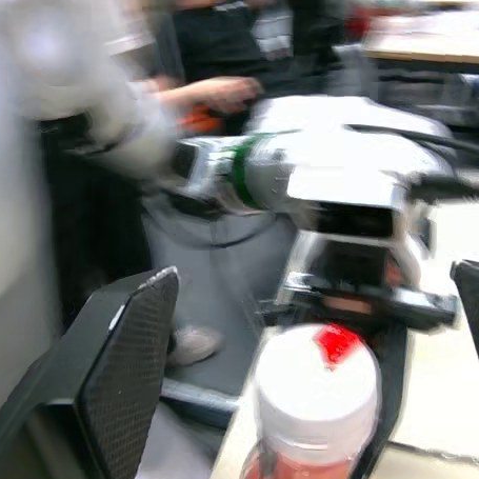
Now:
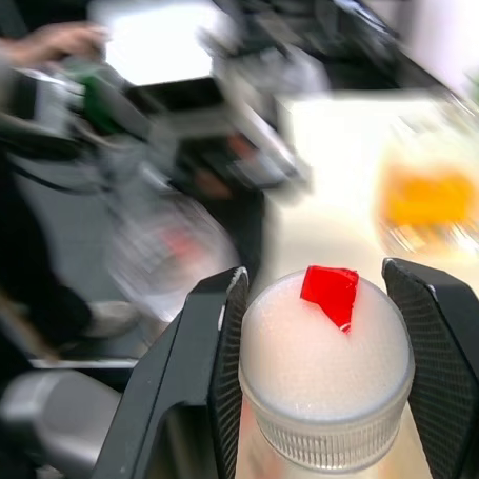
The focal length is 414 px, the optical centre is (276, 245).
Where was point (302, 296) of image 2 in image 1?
moved
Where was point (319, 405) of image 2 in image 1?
moved
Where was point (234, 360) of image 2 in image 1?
on the gripper
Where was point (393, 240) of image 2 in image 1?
out of view
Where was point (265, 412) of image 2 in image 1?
moved
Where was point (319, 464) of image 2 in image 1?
moved
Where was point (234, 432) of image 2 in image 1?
on the gripper
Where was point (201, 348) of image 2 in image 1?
on the gripper
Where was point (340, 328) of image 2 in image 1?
moved
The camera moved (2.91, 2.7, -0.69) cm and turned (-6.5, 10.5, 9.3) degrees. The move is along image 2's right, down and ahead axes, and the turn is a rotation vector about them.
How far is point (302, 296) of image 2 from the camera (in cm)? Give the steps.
Same point in image 1: it moved, so can't triangulate
Depth by eye ~ 8.8 cm
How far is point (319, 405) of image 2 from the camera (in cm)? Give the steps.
Same point in image 1: it moved, so can't triangulate
Depth by eye ~ 7.4 cm
